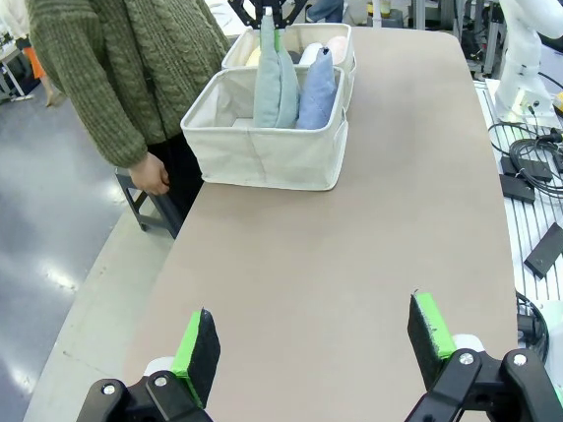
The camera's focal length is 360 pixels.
Between the point at <1, 188> and the point at <456, 119>, the one that lies farther from the camera is the point at <1, 188>.
The distance between the camera and the point at <320, 24> comes out to 81.5 cm.
Of the two, the point at <91, 326> and the point at <144, 336>, the farther is the point at <91, 326>.
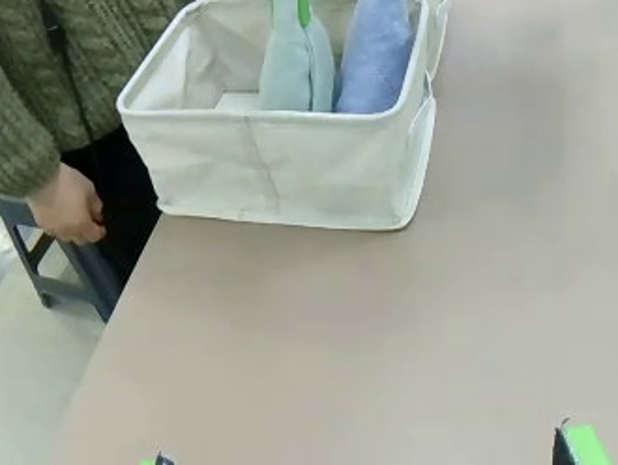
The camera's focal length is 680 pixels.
Between the point at <96, 329> and the point at <504, 385>, the one that lies farther from the camera is the point at <96, 329>.
The distance between the camera and the point at <588, 122> comes out to 72.1 cm.
Of the two, the point at <602, 254> and the point at <214, 0>, the farther is the point at <214, 0>.
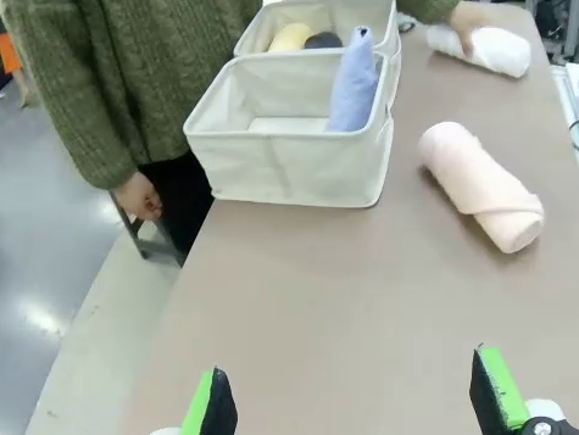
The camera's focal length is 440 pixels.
Between the point at <517, 96> and the point at <373, 322>, the one that lies farther from the camera is the point at <517, 96>.
The distance between the camera and the point at <538, 273> comes out to 52.1 cm.
Of the two, the point at <378, 138> and the point at <545, 362>, the farther is the point at <378, 138>.
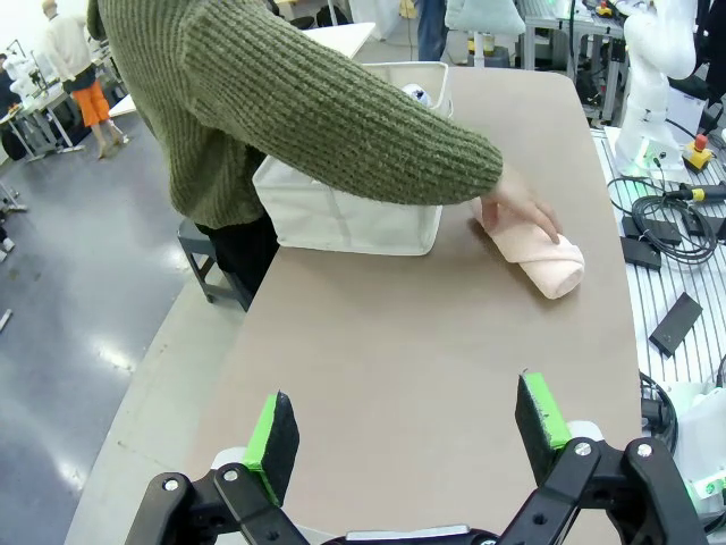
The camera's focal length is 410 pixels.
Between the point at <432, 43> and the point at <388, 352>, the one that lies farther from the camera is the point at <432, 43>.
The distance between the camera and the point at <255, 334> comes out to 61.5 cm.
Of the two, the point at <91, 199> and the point at <538, 227>, the farther is the point at <91, 199>.
